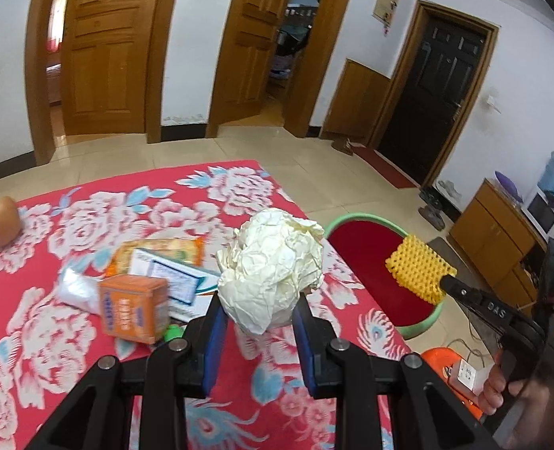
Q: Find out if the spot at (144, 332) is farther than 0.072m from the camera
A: yes
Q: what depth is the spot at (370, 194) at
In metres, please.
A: 1.742m
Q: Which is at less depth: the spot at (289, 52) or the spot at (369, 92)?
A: the spot at (369, 92)
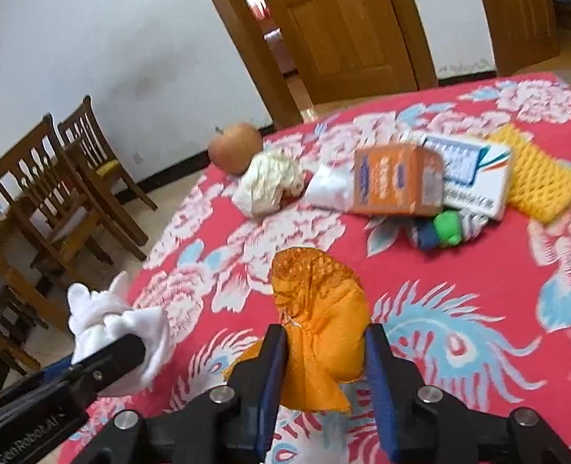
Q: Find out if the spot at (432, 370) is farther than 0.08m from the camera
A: yes
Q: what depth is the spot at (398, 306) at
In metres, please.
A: 0.177m
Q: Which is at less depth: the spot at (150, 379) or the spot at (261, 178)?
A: the spot at (150, 379)
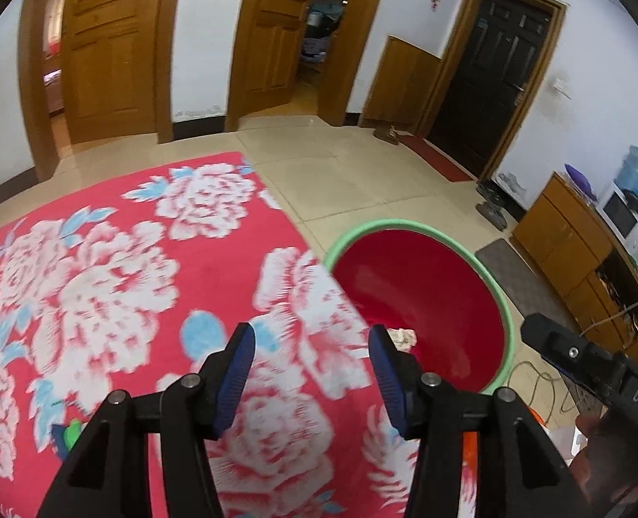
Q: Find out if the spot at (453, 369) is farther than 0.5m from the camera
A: no
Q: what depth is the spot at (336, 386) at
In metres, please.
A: 0.165m
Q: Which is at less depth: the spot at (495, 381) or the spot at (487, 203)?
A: the spot at (495, 381)
